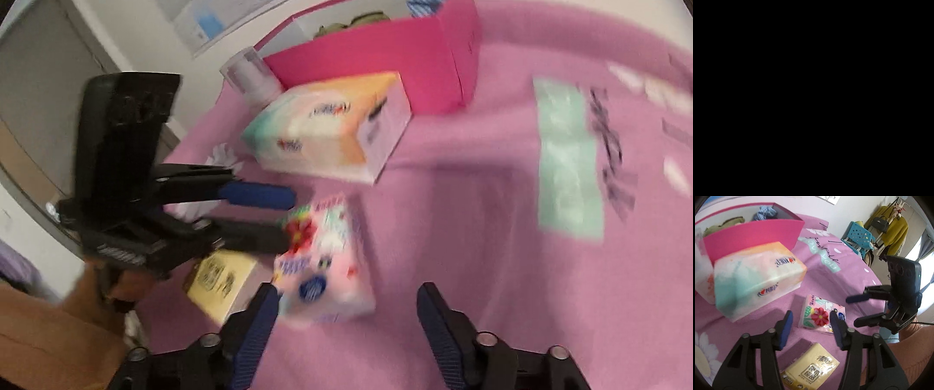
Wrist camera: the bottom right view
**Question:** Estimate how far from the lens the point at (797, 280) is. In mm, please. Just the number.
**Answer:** 139

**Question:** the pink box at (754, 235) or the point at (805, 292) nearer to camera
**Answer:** pink box at (754, 235)

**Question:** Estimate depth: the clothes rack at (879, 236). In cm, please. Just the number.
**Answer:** 68.3

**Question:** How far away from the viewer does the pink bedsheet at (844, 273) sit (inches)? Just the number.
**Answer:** 10.3

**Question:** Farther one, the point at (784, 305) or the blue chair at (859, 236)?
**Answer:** blue chair at (859, 236)

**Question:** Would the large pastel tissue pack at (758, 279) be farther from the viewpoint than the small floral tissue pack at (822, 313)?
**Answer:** no

